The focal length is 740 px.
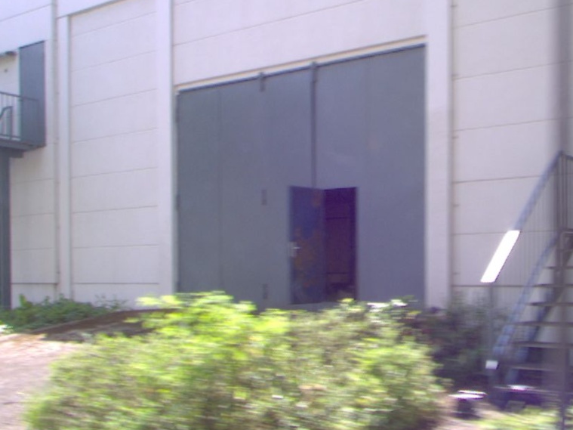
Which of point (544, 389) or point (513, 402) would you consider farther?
point (544, 389)

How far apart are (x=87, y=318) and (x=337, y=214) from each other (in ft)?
16.7

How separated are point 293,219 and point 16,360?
449 cm

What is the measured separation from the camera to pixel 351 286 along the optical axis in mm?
14306

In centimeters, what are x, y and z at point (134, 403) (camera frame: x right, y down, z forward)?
(-108, 131, 551)

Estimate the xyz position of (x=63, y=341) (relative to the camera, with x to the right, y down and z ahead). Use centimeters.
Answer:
(-324, 183, 1159)

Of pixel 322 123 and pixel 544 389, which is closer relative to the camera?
pixel 544 389

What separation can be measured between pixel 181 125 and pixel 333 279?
4190 mm

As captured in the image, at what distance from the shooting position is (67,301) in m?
15.8

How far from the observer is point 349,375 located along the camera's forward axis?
6.27 metres

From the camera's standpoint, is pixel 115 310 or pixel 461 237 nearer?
pixel 461 237

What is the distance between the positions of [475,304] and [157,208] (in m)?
7.45

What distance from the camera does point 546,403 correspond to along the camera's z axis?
6.97 meters

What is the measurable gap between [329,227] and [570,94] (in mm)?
12116

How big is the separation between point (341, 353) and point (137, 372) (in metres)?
2.15

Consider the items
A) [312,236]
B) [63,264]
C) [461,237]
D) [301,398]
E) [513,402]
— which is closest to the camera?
[301,398]

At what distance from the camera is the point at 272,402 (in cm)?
587

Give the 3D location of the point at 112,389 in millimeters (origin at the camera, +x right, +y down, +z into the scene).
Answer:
(-1219, 1210, 5512)

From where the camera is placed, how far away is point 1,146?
1787cm

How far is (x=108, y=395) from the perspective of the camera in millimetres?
5573

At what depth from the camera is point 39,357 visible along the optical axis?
10605 mm

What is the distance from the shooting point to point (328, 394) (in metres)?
5.94

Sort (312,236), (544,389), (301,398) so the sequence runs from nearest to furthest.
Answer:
1. (301,398)
2. (544,389)
3. (312,236)
